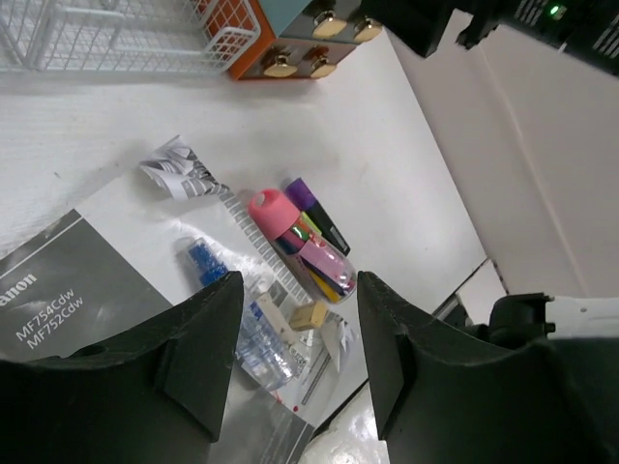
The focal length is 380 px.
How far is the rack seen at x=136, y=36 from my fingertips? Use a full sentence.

From the end effector fingertips to the rack seen at x=136, y=36 it is 32.8 cm.

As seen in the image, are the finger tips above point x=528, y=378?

Yes.

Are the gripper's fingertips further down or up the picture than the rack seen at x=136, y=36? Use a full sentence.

The gripper's fingertips are further down in the picture.

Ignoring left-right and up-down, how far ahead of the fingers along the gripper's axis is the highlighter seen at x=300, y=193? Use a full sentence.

Projected onto the approach axis, the distance from the fingertips to the highlighter seen at x=300, y=193 comes to 21.9 cm.

